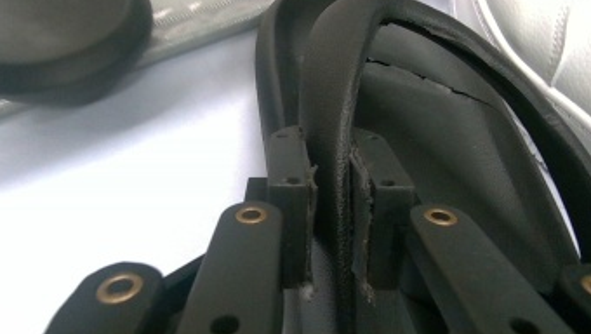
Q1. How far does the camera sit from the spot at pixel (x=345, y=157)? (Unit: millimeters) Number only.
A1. 94

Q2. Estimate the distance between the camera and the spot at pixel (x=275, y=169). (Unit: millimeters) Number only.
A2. 86

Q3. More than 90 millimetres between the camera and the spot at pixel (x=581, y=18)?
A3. yep

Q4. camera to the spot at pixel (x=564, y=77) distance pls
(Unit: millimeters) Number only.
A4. 157

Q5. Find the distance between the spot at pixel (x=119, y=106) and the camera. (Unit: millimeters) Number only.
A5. 185

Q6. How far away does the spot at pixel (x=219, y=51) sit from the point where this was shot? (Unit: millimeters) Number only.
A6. 209

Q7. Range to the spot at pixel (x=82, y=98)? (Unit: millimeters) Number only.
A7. 186

